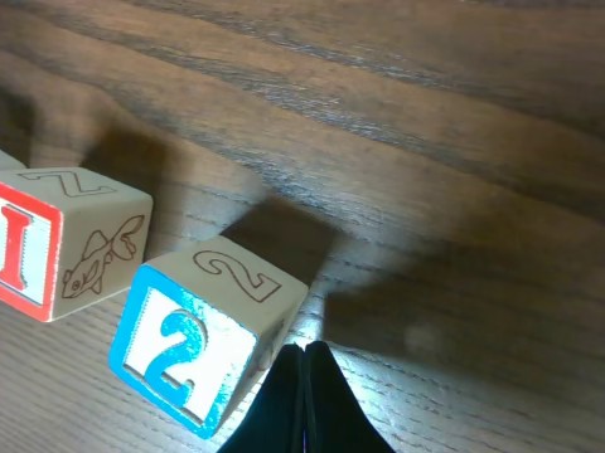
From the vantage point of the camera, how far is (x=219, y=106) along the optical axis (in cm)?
10.4

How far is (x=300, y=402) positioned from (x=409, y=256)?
0.135 ft

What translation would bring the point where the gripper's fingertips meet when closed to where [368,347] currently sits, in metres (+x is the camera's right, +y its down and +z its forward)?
(0.017, -0.004, 0.007)

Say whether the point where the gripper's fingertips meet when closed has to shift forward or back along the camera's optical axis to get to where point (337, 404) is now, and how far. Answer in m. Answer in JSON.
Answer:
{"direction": "back", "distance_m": 0.028}

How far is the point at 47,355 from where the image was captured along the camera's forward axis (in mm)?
144

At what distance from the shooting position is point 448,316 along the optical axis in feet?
0.308

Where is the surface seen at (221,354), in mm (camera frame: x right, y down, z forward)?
(-16, 25, 80)

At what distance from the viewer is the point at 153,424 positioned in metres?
0.132

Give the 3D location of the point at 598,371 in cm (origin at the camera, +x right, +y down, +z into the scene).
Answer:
(6.2, 3.0, 8.5)

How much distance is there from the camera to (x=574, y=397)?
0.088 meters

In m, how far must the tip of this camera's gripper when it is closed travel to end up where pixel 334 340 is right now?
0.014

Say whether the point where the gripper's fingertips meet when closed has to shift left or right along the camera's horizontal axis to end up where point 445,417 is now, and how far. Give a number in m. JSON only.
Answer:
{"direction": "right", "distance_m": 0.035}

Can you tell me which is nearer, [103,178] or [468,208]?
[468,208]

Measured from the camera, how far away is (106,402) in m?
0.137

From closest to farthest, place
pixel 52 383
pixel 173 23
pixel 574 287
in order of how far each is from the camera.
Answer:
pixel 574 287 → pixel 173 23 → pixel 52 383

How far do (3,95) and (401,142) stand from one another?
12.7 cm

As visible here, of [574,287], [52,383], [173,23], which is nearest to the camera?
[574,287]

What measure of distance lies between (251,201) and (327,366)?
46 mm

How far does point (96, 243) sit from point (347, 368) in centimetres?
7.0

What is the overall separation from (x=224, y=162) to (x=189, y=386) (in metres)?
0.055

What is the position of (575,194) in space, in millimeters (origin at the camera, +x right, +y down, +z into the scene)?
(54, -6, 81)

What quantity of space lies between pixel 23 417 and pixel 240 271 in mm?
126

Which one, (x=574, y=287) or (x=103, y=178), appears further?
(x=103, y=178)

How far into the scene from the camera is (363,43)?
90mm

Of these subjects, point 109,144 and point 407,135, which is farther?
point 109,144

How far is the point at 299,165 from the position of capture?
3.92 inches

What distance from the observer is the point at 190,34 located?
0.104 meters
